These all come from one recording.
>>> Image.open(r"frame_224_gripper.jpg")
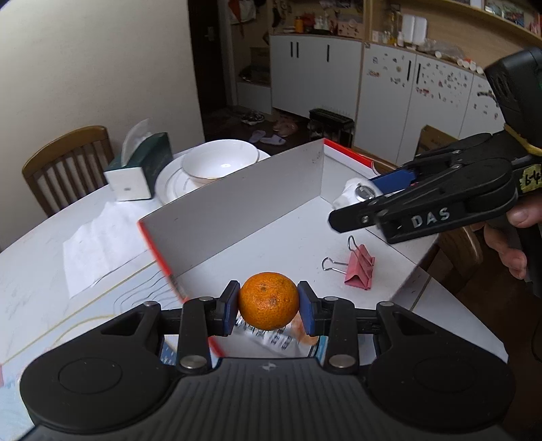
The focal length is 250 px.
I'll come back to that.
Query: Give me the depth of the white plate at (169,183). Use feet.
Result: Looks like 1.3 feet.
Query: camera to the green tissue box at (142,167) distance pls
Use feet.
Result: It's about 1.3 feet away.
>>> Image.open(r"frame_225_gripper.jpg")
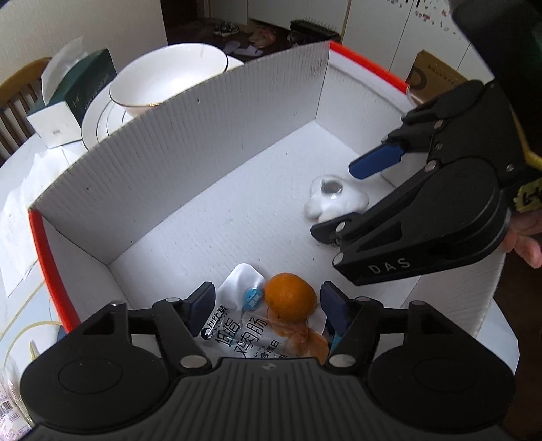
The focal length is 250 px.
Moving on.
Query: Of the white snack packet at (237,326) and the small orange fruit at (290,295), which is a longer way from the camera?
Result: The white snack packet.
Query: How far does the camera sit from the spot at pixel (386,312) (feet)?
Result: Approximately 0.3 feet.
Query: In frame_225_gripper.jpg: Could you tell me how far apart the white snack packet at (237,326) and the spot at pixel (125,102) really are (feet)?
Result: 0.7 feet or so.
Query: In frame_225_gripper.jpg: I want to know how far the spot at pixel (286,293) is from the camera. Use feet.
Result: It's 0.5 feet away.
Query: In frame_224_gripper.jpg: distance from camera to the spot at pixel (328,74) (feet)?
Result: The spot at pixel (328,74) sits about 5.7 feet away.
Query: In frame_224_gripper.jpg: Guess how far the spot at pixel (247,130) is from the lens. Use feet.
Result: Roughly 8.0 feet from the viewpoint.
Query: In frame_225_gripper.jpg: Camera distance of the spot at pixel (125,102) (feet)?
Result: Its depth is about 0.6 feet.
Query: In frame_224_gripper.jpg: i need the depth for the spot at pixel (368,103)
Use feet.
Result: It's roughly 5.3 feet from the lens.
